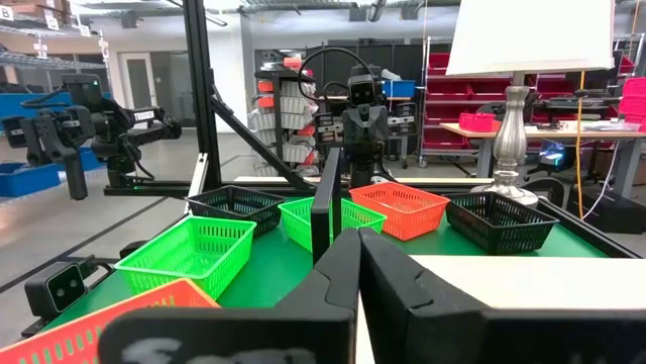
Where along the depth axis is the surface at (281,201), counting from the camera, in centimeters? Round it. 59
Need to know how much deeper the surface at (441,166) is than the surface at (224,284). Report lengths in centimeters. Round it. 420
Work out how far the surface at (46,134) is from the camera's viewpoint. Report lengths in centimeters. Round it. 46
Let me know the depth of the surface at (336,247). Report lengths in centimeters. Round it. 9
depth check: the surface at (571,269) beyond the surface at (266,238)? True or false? false
